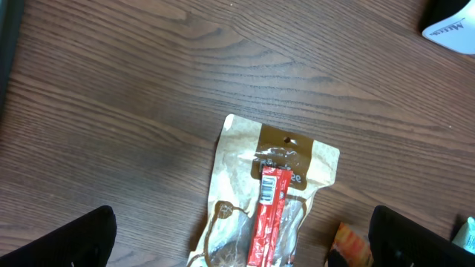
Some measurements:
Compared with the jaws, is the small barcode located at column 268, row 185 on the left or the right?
Right

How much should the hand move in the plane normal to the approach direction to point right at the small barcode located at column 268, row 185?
33 mm to the right and 95 mm down

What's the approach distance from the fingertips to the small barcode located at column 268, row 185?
141 mm

